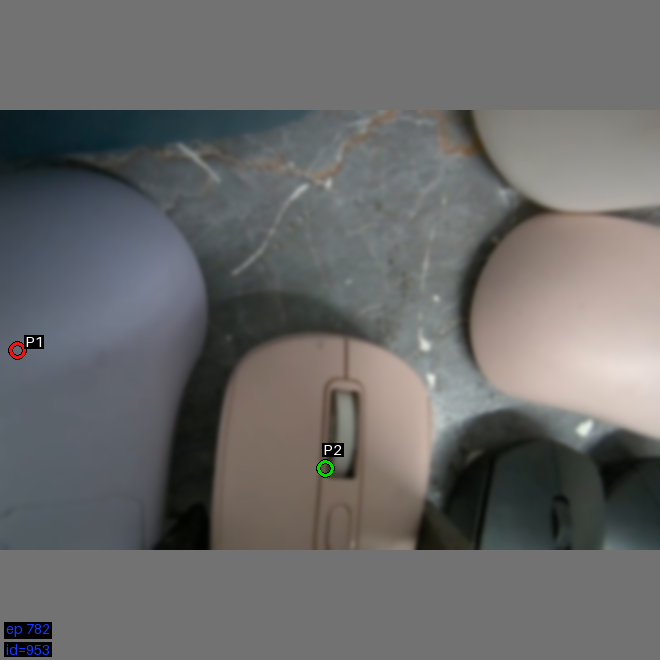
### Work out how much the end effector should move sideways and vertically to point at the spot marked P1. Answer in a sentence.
Move the gripper 0.054 meters left and 0.063 meters up.

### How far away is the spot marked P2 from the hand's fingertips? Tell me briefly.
0.036 meters, roughly.

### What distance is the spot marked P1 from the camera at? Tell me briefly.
About 0.056 meters from the camera.

